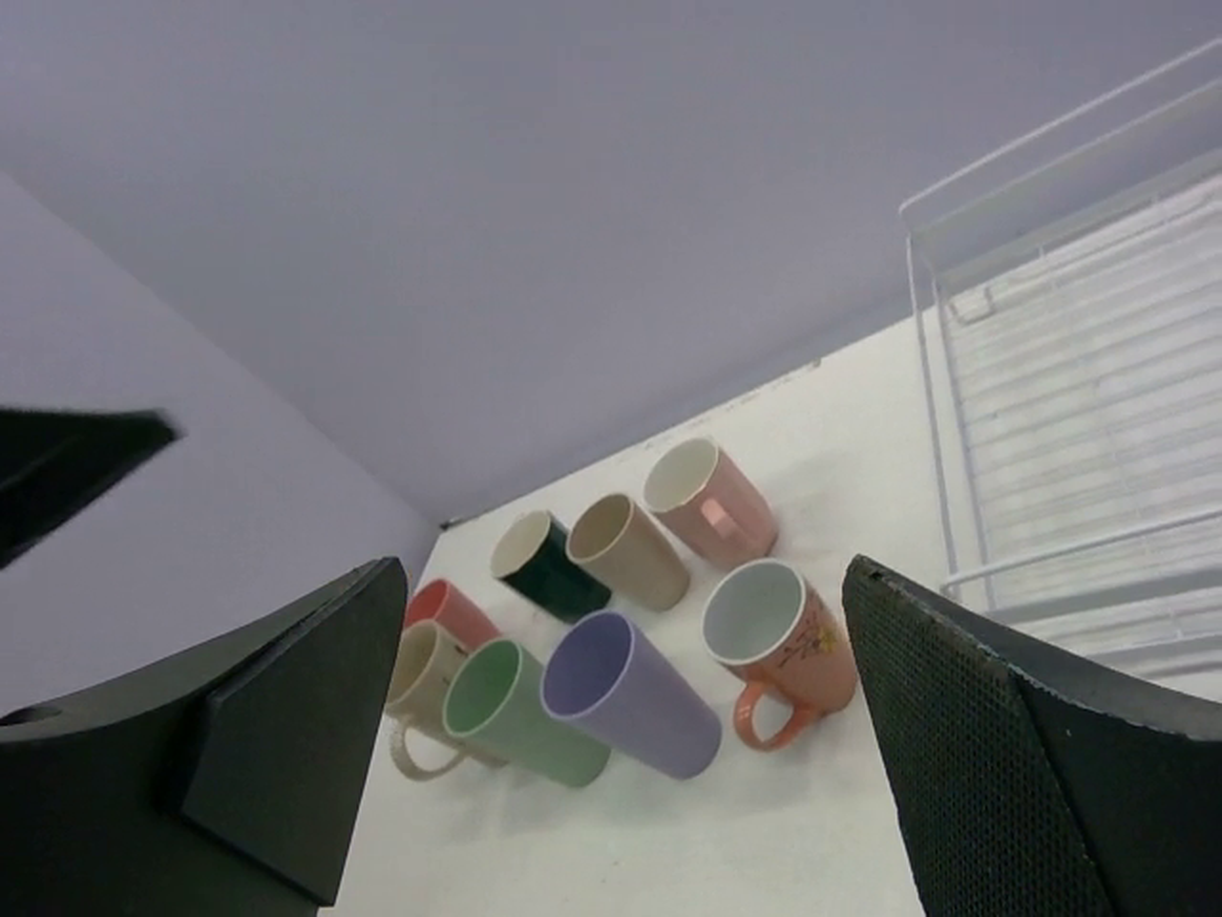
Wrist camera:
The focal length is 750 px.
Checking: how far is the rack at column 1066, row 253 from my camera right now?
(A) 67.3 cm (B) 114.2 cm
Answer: (A)
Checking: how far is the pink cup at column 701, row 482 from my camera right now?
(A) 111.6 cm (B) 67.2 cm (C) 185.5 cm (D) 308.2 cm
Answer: (B)
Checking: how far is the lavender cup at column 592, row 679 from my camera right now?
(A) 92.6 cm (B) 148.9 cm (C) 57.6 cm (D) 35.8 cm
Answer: (C)
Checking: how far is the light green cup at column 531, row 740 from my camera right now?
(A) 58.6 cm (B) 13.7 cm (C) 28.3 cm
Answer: (A)
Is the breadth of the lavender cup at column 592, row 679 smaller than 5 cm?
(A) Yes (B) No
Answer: (B)
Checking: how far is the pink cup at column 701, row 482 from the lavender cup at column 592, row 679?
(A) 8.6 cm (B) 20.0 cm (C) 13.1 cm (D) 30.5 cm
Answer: (B)
